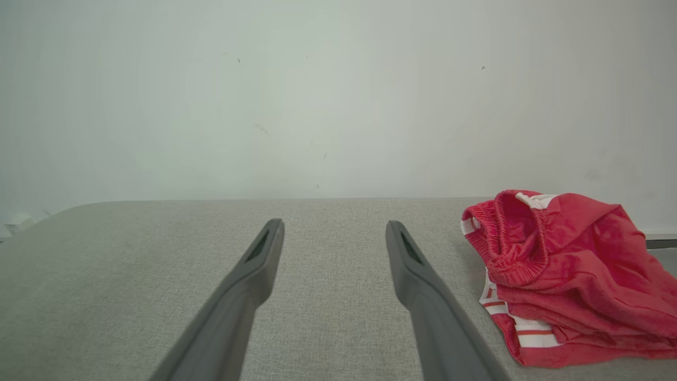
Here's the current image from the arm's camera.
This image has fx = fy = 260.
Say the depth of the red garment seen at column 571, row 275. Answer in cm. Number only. 19.7
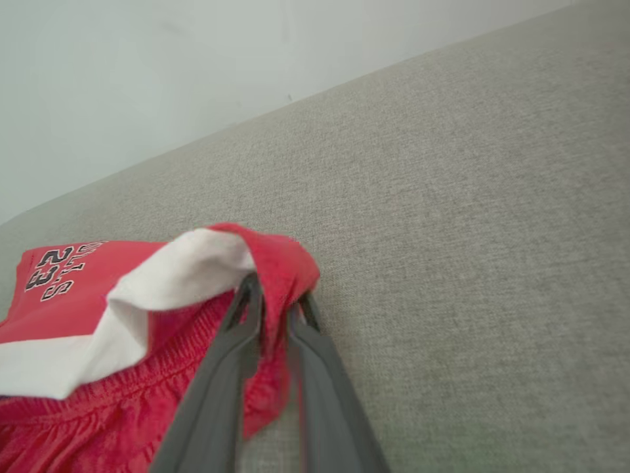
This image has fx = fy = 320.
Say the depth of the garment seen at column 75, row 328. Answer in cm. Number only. 13.6
